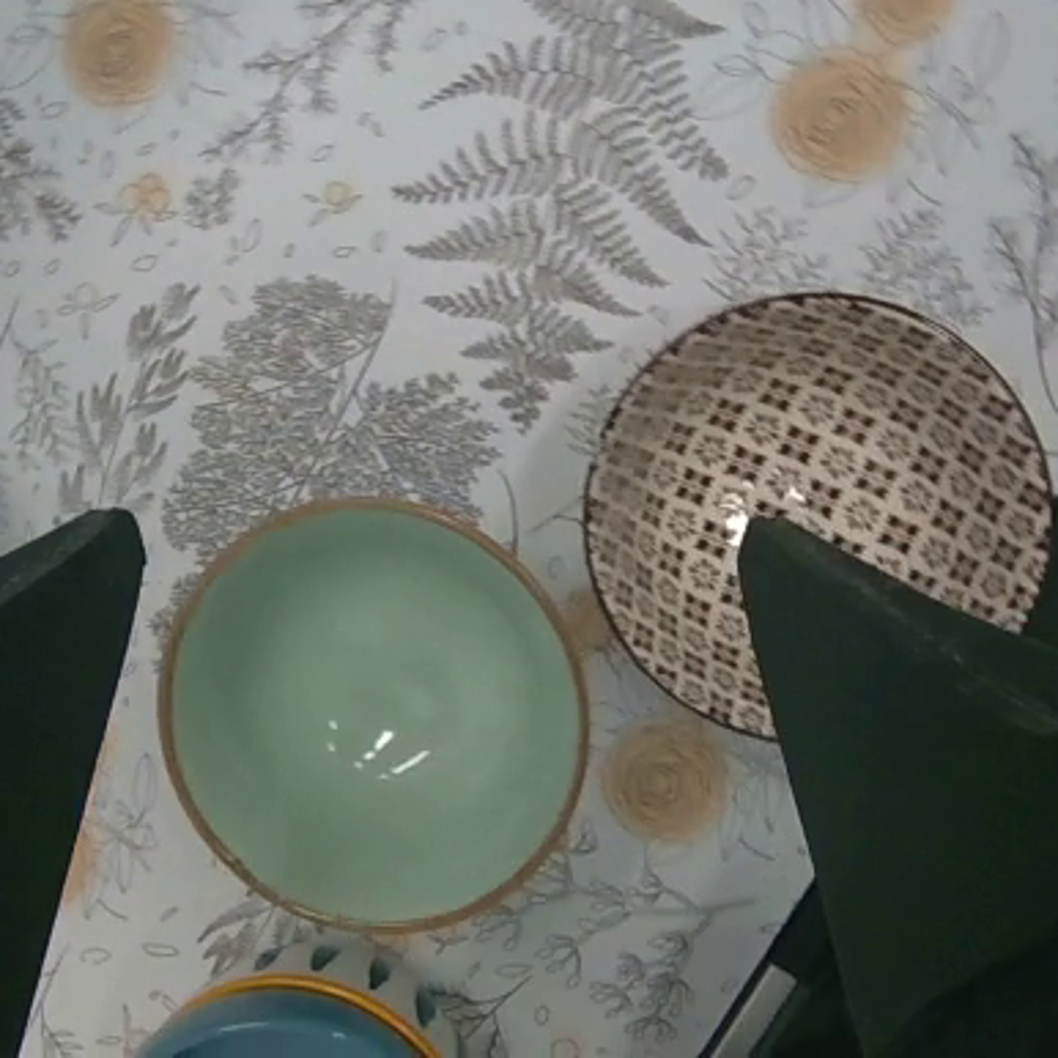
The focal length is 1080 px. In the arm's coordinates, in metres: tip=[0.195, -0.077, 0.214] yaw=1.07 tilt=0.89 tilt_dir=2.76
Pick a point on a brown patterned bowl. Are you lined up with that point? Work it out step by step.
Brown patterned bowl: at (837, 415)
Going straight down, the gripper lands at: (539, 468)
Error right in the picture ≈ 0.090 m
Error up in the picture ≈ 0.017 m
Picture right, in the arm's axes = (cos(yaw), sin(yaw)) = (cos(1.07), sin(1.07)) = (0.480, 0.877)
Picture up, in the arm's axes = (-sin(yaw), cos(yaw)) = (-0.877, 0.480)
Move = error right · picture right + error up · picture up = 0.090 · (0.480, 0.877) + 0.017 · (-0.877, 0.480) = (0.028, 0.087) m
Target = tip + move = (0.195, -0.077) + (0.028, 0.087) = (0.223, 0.010) m
Length of the move = √(0.028² + 0.087²) = 0.091 m
Lined up (within 0.02 m)? 0.091 ≥ 0.02, so no
